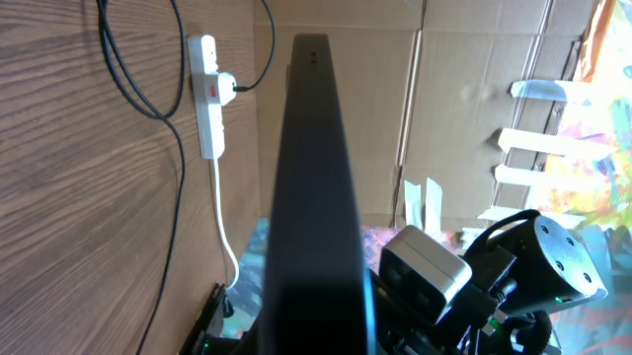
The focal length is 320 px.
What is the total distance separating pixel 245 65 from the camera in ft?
2.64

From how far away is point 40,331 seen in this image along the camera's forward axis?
0.885 ft

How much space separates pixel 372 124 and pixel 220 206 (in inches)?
19.30

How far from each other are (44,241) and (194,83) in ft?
1.07

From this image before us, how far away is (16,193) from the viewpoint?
0.793ft

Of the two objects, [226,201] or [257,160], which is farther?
[257,160]

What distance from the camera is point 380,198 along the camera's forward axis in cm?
102.0

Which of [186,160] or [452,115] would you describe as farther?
[452,115]

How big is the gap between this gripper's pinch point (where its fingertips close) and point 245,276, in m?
1.09

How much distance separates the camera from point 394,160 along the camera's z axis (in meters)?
0.96

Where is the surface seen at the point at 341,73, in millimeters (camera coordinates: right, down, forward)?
(67, -287, 880)

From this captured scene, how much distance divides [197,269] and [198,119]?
26.9 cm

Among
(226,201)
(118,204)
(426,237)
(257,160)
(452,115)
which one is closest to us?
(426,237)

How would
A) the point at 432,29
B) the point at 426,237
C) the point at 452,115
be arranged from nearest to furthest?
the point at 426,237, the point at 432,29, the point at 452,115

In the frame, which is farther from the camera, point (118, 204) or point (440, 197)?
point (440, 197)

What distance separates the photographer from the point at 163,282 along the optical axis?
464mm

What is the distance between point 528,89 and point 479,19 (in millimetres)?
233

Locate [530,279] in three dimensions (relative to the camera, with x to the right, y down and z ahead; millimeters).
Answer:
(140, 66, 207)

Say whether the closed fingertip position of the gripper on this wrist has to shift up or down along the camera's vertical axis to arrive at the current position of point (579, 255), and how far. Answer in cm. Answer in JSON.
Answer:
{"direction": "down", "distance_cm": 2.2}

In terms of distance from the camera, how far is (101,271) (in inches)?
13.24

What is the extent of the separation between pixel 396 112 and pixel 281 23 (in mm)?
395

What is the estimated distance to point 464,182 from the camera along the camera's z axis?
97.3cm

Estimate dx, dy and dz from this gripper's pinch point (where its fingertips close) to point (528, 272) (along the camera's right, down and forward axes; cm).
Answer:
(14.0, 2.8, 11.2)

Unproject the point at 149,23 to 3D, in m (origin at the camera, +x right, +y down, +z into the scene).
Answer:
(-0.208, -0.193, 0.396)

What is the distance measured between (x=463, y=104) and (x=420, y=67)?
0.16 metres

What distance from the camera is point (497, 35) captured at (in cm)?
80.8

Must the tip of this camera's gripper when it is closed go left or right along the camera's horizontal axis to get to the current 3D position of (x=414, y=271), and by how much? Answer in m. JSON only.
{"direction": "right", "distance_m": 0.051}
